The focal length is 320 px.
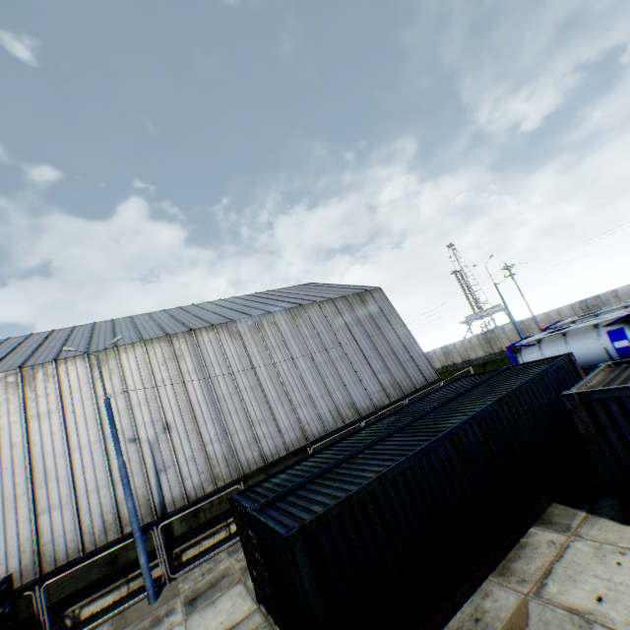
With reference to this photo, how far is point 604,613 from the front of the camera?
5.36 m

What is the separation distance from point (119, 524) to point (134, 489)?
1427mm

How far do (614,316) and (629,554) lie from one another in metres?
14.9

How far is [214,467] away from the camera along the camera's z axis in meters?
17.1

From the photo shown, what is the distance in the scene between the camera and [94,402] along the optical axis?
16.8 meters

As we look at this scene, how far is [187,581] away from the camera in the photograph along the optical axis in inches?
481

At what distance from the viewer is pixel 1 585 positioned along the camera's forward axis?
10.0 m

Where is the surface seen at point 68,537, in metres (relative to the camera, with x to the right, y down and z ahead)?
(-10.76, 9.73, 13.74)

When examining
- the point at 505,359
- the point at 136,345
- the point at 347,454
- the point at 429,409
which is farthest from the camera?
the point at 505,359

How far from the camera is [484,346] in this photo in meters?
40.5

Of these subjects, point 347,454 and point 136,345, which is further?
point 136,345

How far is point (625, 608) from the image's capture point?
5.31 meters

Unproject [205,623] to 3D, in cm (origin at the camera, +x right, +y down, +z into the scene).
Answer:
(-321, 902, 920)

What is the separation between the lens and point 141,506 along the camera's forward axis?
15164 mm

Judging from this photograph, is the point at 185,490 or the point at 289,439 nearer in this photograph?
the point at 185,490

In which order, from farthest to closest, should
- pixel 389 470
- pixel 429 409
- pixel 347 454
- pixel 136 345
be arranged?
pixel 136 345
pixel 429 409
pixel 347 454
pixel 389 470

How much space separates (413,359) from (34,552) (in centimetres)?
2465

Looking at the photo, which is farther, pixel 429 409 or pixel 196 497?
pixel 196 497

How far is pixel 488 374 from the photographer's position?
1434cm

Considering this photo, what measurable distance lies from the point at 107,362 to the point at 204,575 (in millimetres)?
12150

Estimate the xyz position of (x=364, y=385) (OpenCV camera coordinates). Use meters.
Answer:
(3.68, 5.21, 23.33)

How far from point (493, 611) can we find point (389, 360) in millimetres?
19538

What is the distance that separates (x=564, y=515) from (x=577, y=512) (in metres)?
0.30
